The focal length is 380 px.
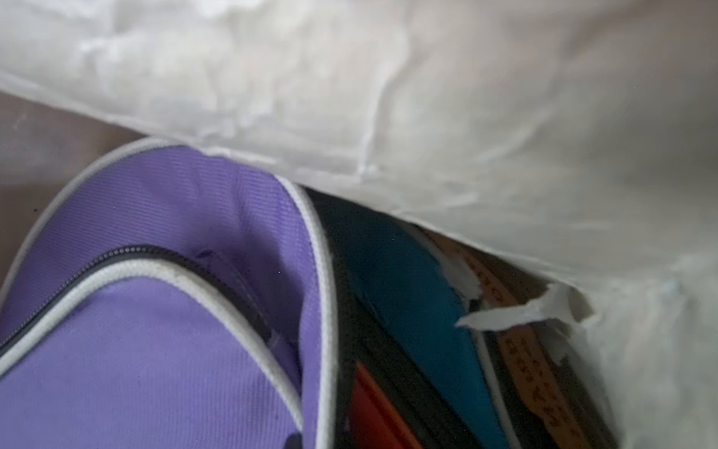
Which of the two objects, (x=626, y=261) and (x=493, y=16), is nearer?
(x=493, y=16)

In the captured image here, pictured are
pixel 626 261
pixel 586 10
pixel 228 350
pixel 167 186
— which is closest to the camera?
pixel 586 10

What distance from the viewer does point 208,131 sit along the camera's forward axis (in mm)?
67

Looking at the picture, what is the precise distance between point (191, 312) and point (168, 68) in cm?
6.3

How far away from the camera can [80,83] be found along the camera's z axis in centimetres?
6.1

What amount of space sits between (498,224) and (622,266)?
0.02 metres

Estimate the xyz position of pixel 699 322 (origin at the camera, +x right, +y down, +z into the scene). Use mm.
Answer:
(57, 16, 72)

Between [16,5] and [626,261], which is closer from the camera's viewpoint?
[16,5]

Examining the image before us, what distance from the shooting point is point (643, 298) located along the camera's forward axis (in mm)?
81

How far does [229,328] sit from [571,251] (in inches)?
3.02

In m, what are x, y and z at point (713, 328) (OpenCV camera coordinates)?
(0.058, 0.016, 0.070)

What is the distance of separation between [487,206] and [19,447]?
6.37 inches

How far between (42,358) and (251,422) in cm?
7.9

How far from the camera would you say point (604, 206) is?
0.07 meters

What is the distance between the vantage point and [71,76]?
2.34 inches

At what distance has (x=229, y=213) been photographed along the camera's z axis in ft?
0.39

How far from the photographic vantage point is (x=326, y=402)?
0.250ft

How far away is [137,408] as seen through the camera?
103 millimetres

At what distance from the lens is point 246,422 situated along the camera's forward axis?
3.74 inches

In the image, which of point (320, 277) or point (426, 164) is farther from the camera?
point (320, 277)

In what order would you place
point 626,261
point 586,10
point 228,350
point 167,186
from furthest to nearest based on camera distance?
point 167,186
point 228,350
point 626,261
point 586,10

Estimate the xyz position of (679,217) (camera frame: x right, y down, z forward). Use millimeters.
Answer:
(50, -1, 67)
